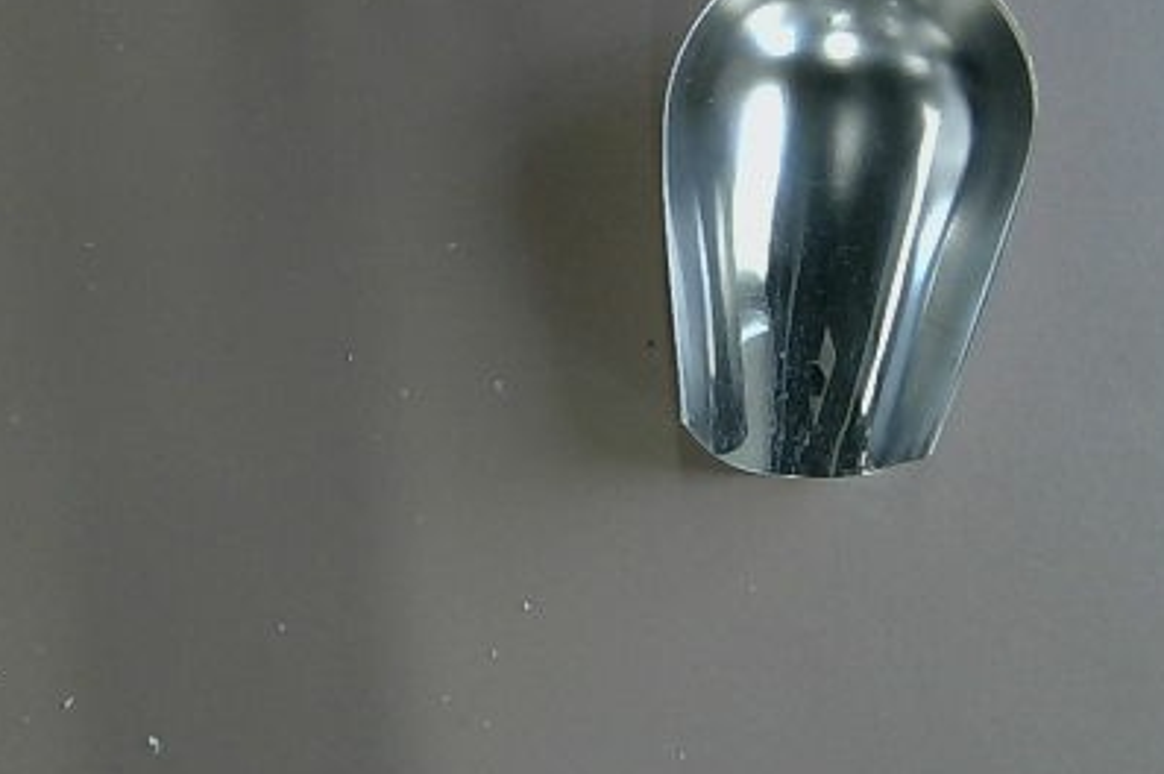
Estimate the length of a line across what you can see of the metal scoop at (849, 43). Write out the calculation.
Physical size ≈ 8.6 cm
Opposite edges: (684, 43), (1021, 43)
Size in pixels = 1021 − 684 = 337 px
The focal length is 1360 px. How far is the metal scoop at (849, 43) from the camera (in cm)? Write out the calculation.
Depth = focal length × physical size / size in pixels = 1360 × 8.6 / 337 = 34.7 cm
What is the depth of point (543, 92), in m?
0.394
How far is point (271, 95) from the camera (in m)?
0.394
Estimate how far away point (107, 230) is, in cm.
39.4
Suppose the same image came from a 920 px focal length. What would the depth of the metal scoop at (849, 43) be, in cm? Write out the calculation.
Depth = focal length × physical size / size in pixels = 920 × 8.6 / 337 = 23.5 cm
